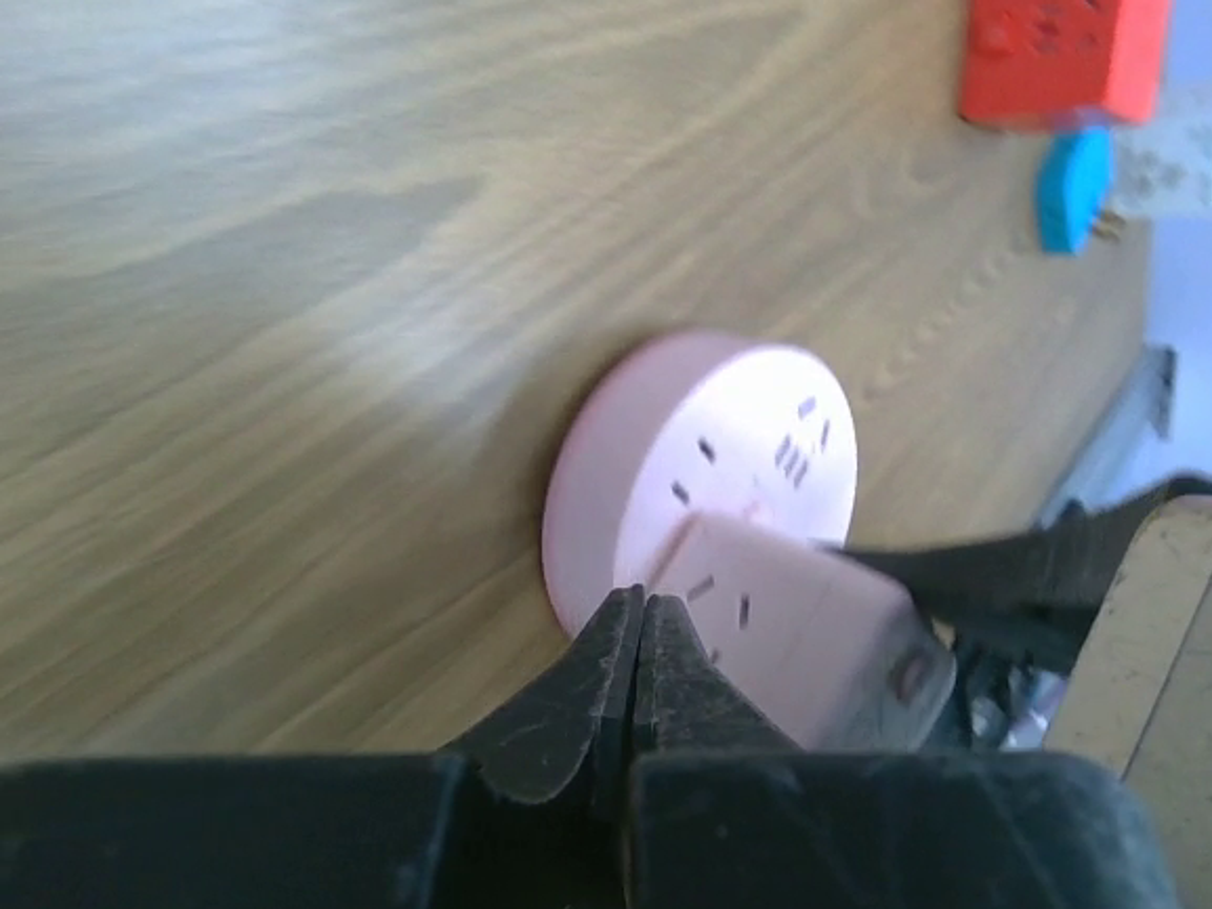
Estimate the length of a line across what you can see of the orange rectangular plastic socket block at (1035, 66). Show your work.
True span: about 7.8 cm
Endpoints: (965, 66), (1160, 66)
Span in the image = 1160 - 965 = 195 px
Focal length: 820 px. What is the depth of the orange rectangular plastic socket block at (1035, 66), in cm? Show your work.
Distance = focal length * true span / span in the image = 820 * 7.8 / 195 = 32.8 cm
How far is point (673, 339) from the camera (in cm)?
22.4
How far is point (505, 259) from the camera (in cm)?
18.6
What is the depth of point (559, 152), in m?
0.191
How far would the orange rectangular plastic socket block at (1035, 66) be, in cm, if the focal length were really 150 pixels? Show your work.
Distance = focal length * true span / span in the image = 150 * 7.8 / 195 = 6.0 cm
